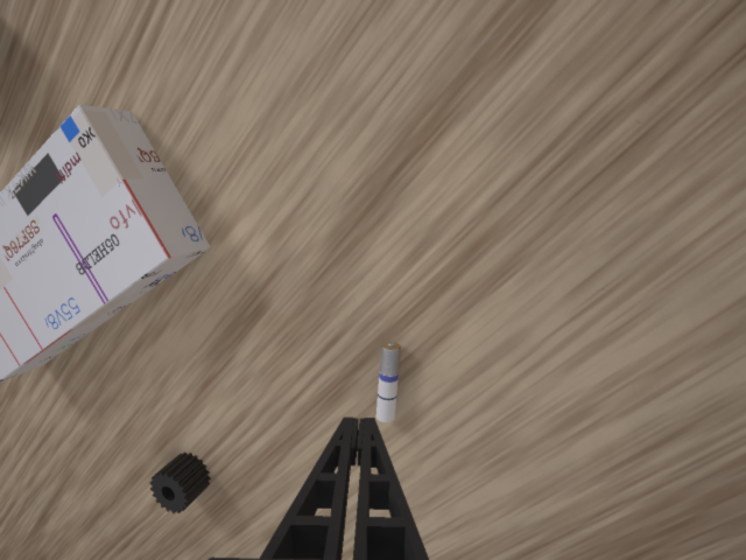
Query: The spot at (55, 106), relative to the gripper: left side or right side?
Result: left
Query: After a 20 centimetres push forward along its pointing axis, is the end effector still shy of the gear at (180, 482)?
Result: No
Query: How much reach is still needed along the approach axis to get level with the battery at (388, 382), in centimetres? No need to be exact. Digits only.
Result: 6
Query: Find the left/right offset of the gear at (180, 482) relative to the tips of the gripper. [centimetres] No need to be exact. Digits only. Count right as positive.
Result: -13
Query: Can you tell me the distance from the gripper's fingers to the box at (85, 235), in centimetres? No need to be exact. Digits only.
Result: 19
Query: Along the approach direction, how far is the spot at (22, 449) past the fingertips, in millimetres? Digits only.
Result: 165
